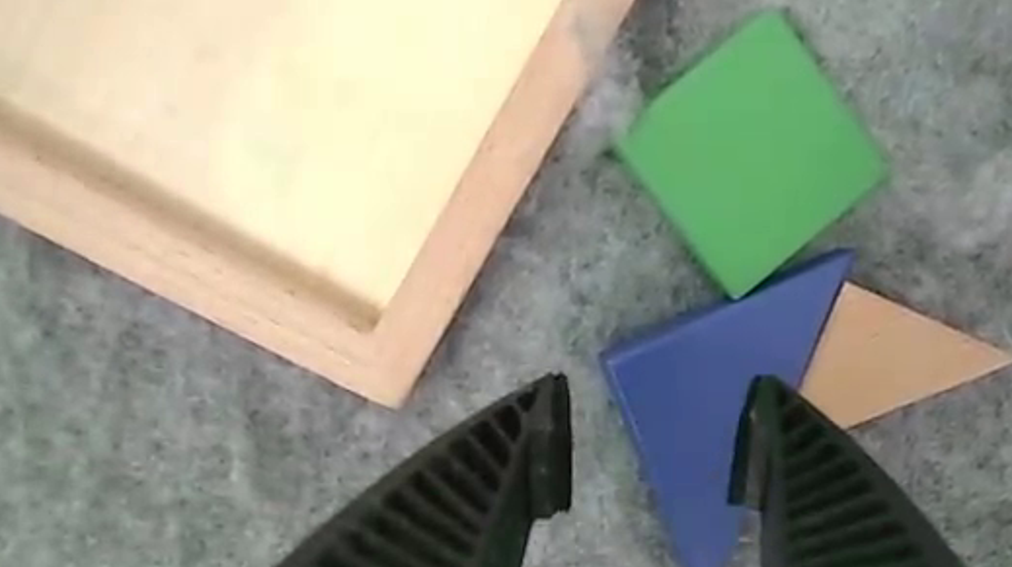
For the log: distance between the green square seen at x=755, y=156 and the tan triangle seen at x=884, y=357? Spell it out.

Four centimetres.

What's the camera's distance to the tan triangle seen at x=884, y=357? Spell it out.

Sixteen centimetres.

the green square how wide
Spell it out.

Four centimetres.

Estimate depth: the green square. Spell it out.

Fifteen centimetres.

